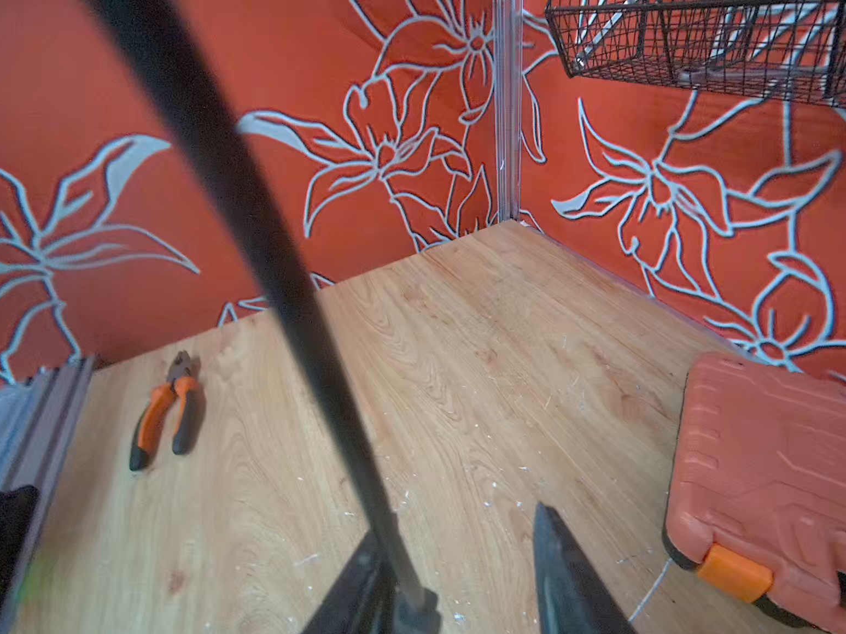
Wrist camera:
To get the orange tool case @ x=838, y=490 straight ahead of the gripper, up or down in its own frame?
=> down
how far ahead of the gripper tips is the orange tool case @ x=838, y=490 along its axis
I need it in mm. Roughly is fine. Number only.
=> 101
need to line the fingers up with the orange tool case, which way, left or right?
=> right
